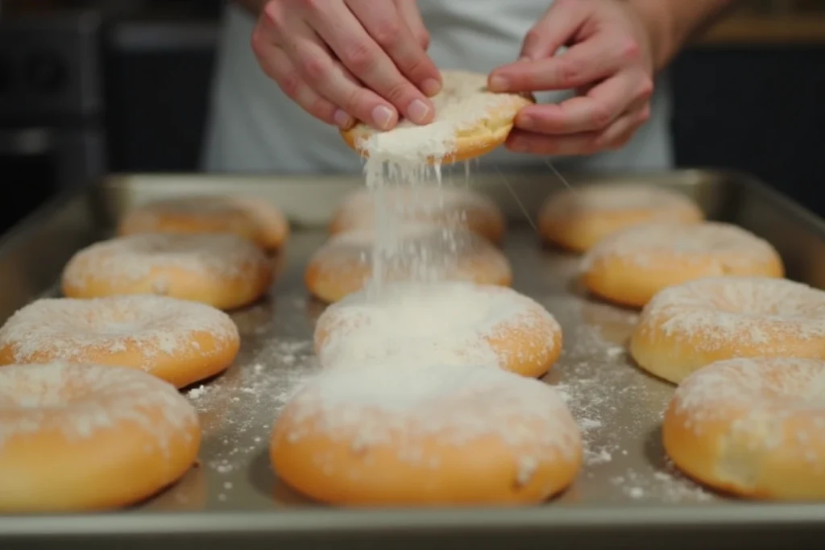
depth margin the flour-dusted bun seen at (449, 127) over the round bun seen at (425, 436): 127 mm
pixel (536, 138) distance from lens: 799 mm
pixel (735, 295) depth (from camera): 782 mm
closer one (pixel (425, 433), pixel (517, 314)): pixel (425, 433)
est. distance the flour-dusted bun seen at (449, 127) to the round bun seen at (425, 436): 183 mm
